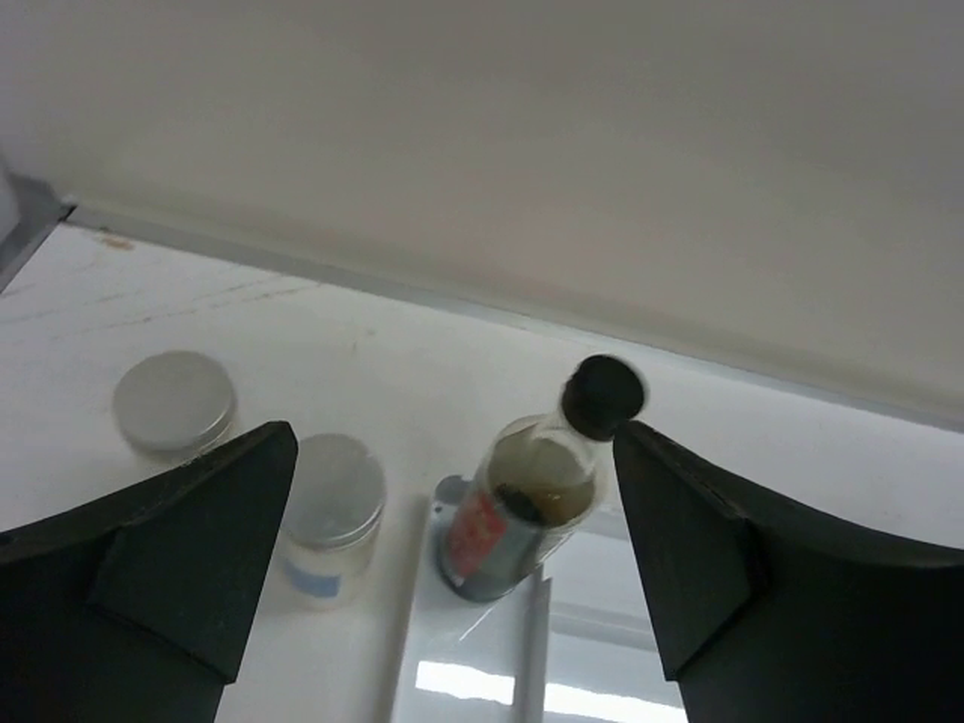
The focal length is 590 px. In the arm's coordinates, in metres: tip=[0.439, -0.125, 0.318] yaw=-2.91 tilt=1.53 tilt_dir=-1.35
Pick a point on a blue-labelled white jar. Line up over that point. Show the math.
Blue-labelled white jar: pixel (333, 517)
Spot straight below the gripper: (356, 666)
Error right in the picture ≈ -0.028 m
Error up in the picture ≈ 0.038 m
Picture right, in the arm's axes = (cos(yaw), sin(yaw)) = (cos(-2.91), sin(-2.91)) = (-0.973, -0.230)
Picture up, in the arm's axes = (-sin(yaw), cos(yaw)) = (0.230, -0.973)
Move = error right · picture right + error up · picture up = -0.028 · (-0.973, -0.230) + 0.038 · (0.230, -0.973) = (0.036, -0.031) m
New position = tip + move = (0.439, -0.125) + (0.036, -0.031) = (0.475, -0.156) m
Distance to move = √(0.036² + (-0.031)²) = 0.048 m
Lined up to begin with (within 0.02 m)? 0.048 ≥ 0.02, so no
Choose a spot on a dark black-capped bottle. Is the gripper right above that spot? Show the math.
Dark black-capped bottle: pixel (535, 499)
Spot straight below the gripper: (356, 666)
Error right in the picture ≈ 0.068 m
Error up in the picture ≈ 0.047 m
Picture right, in the arm's axes = (cos(yaw), sin(yaw)) = (cos(-2.91), sin(-2.91)) = (-0.973, -0.230)
Picture up, in the arm's axes = (-sin(yaw), cos(yaw)) = (0.230, -0.973)
Move = error right · picture right + error up · picture up = 0.068 · (-0.973, -0.230) + 0.047 · (0.230, -0.973) = (-0.055, -0.061) m
New position = tip + move = (0.439, -0.125) + (-0.055, -0.061) = (0.384, -0.186) m
Distance to move = √((-0.055)² + (-0.061)²) = 0.082 m
Lined up (within 0.02 m)? 0.082 ≥ 0.02, so no
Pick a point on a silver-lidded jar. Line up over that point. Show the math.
Silver-lidded jar: pixel (175, 401)
Spot straight below the gripper: (356, 666)
Error right in the picture ≈ -0.116 m
Error up in the picture ≈ 0.093 m
Picture right, in the arm's axes = (cos(yaw), sin(yaw)) = (cos(-2.91), sin(-2.91)) = (-0.973, -0.230)
Picture up, in the arm's axes = (-sin(yaw), cos(yaw)) = (0.230, -0.973)
Move = error right · picture right + error up · picture up = -0.116 · (-0.973, -0.230) + 0.093 · (0.230, -0.973) = (0.134, -0.064) m
New position = tip + move = (0.439, -0.125) + (0.134, -0.064) = (0.573, -0.189) m
Distance to move = √(0.134² + (-0.064)²) = 0.148 m
Lined up to begin with (within 0.02 m)? 0.148 ≥ 0.02, so no
